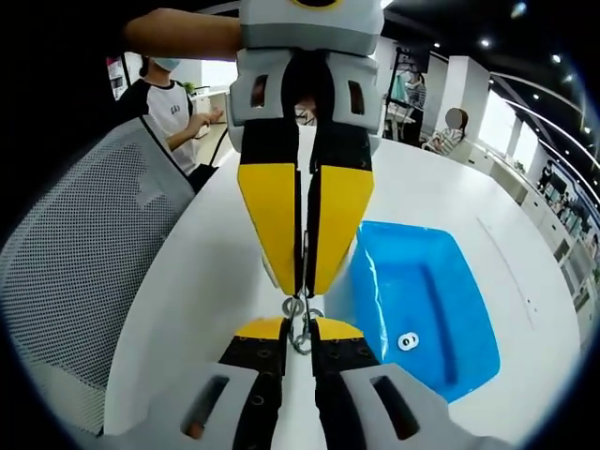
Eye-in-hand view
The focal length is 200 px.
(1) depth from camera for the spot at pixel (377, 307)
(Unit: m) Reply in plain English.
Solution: The range from the camera to the spot at pixel (377, 307) is 0.120 m.
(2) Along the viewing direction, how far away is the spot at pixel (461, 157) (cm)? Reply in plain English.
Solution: From the viewpoint of this photo, the spot at pixel (461, 157) is 272.9 cm away.
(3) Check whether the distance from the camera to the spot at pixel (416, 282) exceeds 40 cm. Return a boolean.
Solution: false
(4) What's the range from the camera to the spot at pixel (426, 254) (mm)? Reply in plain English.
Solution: From the lens, the spot at pixel (426, 254) is about 200 mm away.
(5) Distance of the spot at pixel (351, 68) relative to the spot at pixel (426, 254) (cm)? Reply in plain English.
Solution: The vector from the spot at pixel (426, 254) to the spot at pixel (351, 68) has a length of 20.7 cm.
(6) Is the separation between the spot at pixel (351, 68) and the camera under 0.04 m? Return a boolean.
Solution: false
